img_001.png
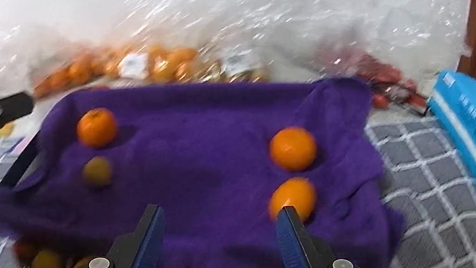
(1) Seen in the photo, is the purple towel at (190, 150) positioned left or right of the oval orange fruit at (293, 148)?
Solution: left
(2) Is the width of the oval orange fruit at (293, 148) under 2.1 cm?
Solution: no
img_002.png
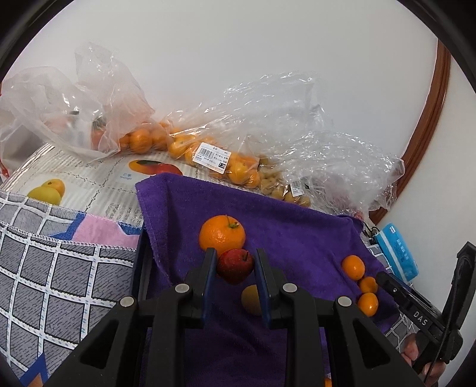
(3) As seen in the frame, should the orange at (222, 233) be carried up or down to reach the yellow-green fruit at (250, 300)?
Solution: down
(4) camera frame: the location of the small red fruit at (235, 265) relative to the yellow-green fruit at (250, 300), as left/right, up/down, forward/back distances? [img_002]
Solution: left by 1.2 cm / up by 3.8 cm / back by 2.4 cm
